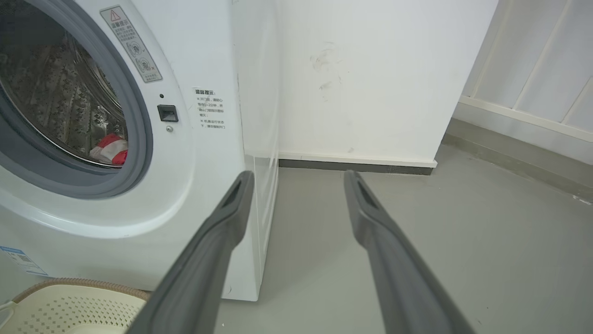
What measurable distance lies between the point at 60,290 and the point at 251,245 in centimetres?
40.2

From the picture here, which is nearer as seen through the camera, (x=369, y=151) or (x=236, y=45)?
(x=236, y=45)

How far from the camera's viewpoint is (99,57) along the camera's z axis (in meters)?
0.257

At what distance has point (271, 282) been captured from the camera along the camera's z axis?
60.0 centimetres

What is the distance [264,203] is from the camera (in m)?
0.535

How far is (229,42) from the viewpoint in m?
0.230

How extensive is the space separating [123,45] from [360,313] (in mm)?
672

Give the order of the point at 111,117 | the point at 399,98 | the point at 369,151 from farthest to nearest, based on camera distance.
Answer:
the point at 369,151, the point at 399,98, the point at 111,117

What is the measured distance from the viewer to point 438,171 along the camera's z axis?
3.437ft

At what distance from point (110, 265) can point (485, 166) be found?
1.478 m

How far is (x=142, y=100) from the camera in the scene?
0.953 feet

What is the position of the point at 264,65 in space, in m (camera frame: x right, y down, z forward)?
(-0.055, -0.178, 0.416)

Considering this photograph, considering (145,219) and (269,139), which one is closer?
(145,219)

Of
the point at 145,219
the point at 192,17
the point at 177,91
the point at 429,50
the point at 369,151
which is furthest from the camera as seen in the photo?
the point at 369,151

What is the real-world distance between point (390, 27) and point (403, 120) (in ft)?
1.104

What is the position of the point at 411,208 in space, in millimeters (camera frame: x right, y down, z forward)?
(437, 168, 848)

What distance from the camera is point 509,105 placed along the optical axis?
1176 millimetres

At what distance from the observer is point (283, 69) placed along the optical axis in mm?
808

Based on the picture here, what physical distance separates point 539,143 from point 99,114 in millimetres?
1997

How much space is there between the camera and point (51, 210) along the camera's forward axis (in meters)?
0.416

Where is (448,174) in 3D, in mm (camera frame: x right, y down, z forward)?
(702, 50, 1031)

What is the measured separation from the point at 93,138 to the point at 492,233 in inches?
49.42

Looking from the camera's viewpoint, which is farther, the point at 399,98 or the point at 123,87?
the point at 399,98
